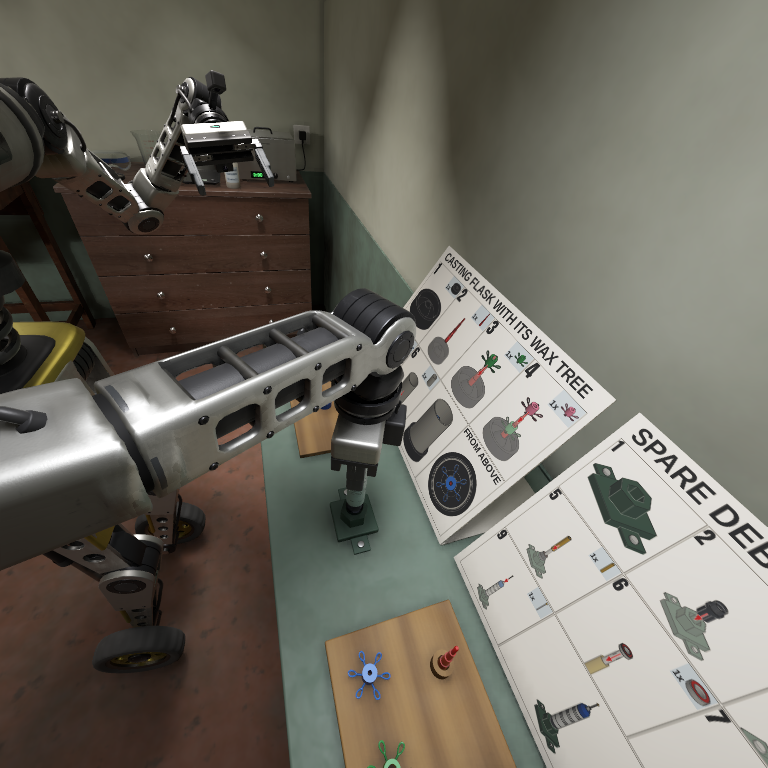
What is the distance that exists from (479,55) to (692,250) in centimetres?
56.9

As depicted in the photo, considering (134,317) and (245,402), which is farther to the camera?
(134,317)

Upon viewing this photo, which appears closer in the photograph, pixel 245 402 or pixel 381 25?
pixel 245 402

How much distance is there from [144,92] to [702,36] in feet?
7.021

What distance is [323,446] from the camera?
0.619 metres

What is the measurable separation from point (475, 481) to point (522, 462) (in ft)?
0.246

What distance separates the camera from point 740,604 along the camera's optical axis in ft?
0.951

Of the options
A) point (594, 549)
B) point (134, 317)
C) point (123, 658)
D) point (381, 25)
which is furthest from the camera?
point (134, 317)

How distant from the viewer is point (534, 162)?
0.581 m

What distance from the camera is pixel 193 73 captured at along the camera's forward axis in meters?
1.652

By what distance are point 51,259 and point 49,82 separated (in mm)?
822

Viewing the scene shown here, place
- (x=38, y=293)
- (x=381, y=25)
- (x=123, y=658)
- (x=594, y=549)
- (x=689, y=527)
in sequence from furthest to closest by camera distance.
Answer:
1. (x=38, y=293)
2. (x=381, y=25)
3. (x=123, y=658)
4. (x=594, y=549)
5. (x=689, y=527)

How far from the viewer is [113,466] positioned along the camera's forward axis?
0.159 m

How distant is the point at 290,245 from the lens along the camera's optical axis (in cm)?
184.1

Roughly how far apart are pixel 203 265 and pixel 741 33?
1.904 metres

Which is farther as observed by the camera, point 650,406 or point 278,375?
point 650,406

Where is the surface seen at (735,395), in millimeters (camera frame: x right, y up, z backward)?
(357, -12, -368)

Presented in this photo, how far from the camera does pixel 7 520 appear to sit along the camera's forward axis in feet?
0.478

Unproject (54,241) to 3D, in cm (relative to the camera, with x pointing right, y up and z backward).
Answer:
(-167.5, 72.4, -184.3)

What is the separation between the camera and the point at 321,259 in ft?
7.890

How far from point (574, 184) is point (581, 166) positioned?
2.2cm

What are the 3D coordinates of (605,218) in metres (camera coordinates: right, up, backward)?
(0.292, 0.218, -0.478)

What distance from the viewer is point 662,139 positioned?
40.1 centimetres
